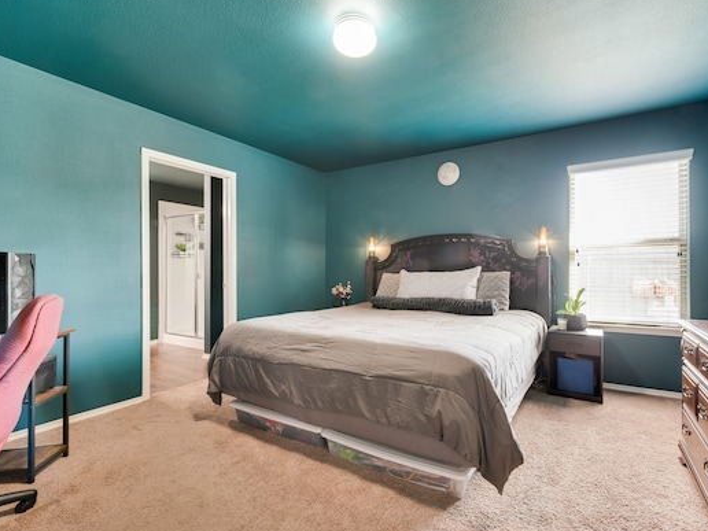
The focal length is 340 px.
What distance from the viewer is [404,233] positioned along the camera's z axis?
179 inches

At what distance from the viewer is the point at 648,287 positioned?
2.96 metres

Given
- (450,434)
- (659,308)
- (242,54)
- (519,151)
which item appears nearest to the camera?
(450,434)

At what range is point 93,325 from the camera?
117 inches

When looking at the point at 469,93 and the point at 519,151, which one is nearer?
the point at 469,93

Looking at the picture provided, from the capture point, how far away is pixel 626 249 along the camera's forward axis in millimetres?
3072

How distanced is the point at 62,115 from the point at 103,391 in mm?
2169

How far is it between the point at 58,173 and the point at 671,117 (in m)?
5.08

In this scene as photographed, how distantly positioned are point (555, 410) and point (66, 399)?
3401 millimetres

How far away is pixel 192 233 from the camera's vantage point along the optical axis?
19.3 feet

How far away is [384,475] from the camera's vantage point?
1.88 metres

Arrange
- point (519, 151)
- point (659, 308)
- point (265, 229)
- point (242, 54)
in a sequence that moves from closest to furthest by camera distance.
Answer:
1. point (242, 54)
2. point (659, 308)
3. point (519, 151)
4. point (265, 229)

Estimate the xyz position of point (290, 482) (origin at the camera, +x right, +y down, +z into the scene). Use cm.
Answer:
(-33, 117, 187)

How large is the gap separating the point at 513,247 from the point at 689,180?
157cm

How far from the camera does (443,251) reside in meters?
4.08

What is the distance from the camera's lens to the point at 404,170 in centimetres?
455

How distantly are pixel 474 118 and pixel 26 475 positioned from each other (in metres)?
4.03

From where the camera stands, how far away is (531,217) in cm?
356

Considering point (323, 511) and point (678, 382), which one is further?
point (678, 382)

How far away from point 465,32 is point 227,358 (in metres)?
2.65

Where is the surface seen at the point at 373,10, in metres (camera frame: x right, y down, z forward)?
(0.12, -1.39, 1.91)

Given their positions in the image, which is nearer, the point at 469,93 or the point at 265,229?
the point at 469,93

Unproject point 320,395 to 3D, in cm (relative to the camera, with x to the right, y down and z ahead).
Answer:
(-18, 77, 204)
